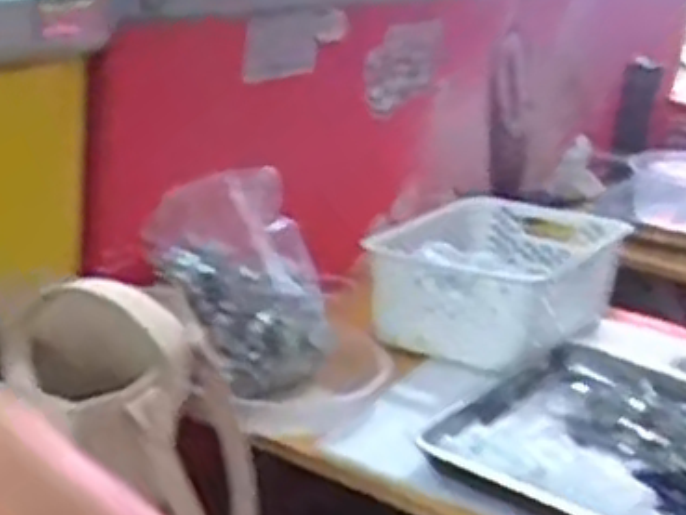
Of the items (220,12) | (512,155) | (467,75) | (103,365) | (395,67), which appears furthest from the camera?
(512,155)

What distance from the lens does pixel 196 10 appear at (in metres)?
1.131

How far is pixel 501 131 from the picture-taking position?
1.818 metres

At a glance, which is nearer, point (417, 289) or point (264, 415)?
point (264, 415)

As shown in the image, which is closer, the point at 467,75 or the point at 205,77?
the point at 205,77

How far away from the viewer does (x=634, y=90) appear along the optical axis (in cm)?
200.5

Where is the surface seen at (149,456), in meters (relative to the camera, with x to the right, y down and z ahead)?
(-0.121, 0.125, 0.718)

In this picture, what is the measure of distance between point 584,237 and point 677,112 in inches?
46.70

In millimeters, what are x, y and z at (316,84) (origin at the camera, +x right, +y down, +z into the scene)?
(-30, -195, 1315)

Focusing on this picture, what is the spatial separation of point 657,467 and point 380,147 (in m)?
0.532

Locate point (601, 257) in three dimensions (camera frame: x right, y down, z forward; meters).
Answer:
(0.309, 0.000, 1.423)

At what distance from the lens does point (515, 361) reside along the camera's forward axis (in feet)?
3.942

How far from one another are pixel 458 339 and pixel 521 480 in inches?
11.89

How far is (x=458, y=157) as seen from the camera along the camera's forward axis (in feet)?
5.623

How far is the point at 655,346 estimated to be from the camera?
129.0 centimetres

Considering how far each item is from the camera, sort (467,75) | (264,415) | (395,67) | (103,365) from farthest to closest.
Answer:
(467,75) > (395,67) > (264,415) > (103,365)

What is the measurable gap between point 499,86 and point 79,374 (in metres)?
1.037

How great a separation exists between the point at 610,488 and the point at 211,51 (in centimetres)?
59.0

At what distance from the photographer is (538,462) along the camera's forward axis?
96.9 centimetres

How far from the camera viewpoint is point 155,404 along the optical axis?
71.7cm

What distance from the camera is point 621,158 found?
6.573 feet

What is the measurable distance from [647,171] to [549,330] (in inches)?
31.00
